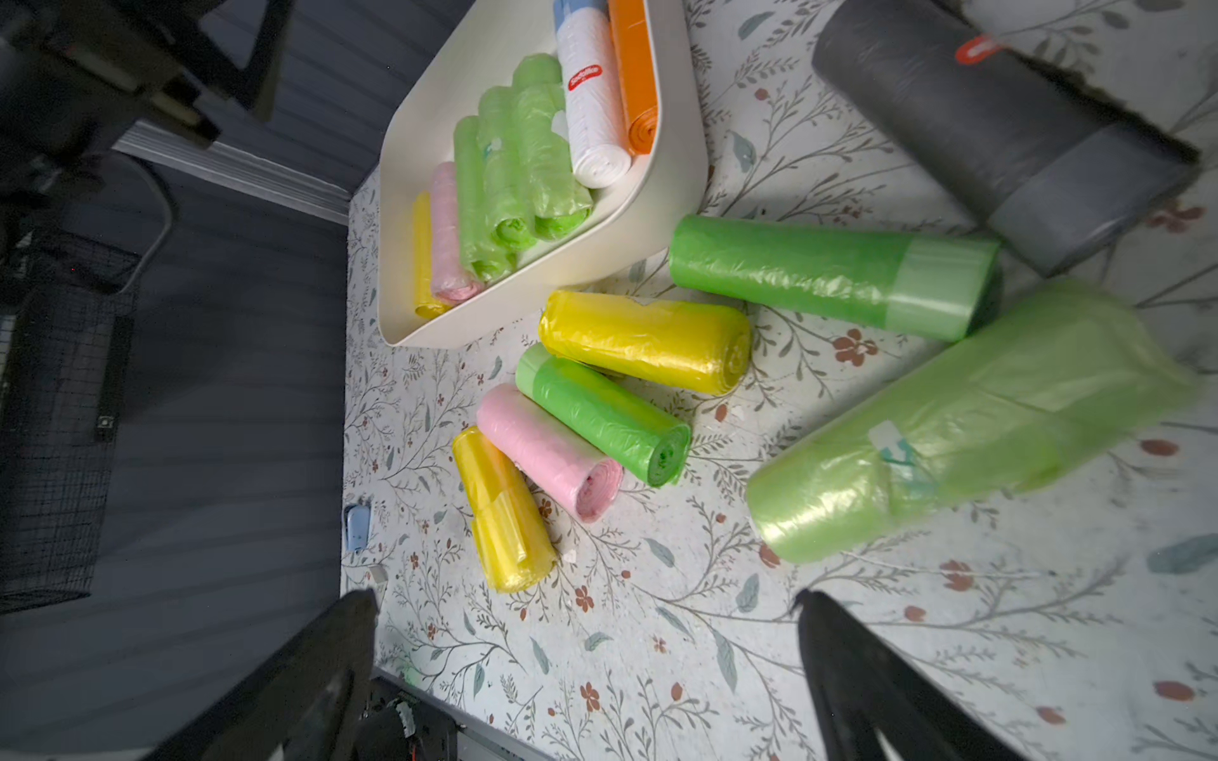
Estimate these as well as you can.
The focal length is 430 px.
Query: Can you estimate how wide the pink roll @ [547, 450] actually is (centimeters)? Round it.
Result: Approx. 4 cm.
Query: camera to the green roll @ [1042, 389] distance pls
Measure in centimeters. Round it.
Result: Approx. 15 cm.
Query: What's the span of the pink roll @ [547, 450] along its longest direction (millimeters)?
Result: Approx. 134 mm.
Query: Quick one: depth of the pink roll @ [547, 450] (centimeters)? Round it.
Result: Approx. 31 cm.
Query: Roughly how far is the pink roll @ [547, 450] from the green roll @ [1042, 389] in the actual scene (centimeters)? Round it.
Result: Approx. 25 cm.
